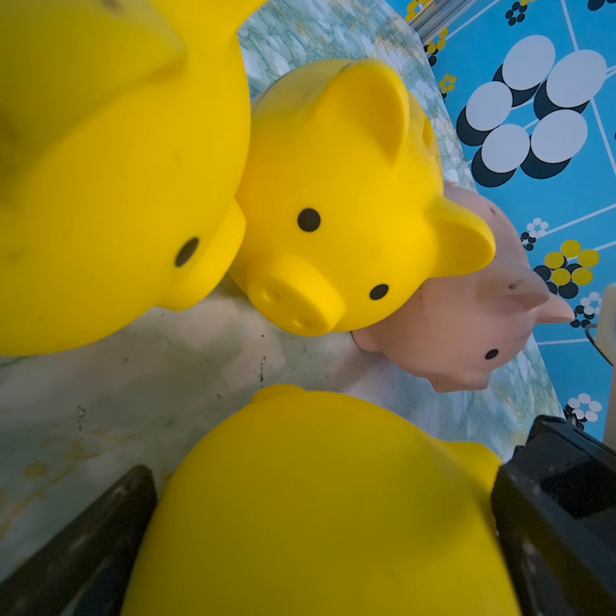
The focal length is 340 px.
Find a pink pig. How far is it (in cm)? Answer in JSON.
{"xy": [458, 330], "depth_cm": 18.2}
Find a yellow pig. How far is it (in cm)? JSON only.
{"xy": [26, 142], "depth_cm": 4.7}
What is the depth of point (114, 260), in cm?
6.6
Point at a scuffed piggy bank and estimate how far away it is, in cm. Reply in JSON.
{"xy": [379, 488], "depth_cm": 7.6}
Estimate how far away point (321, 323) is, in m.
0.135
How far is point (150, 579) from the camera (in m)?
0.069
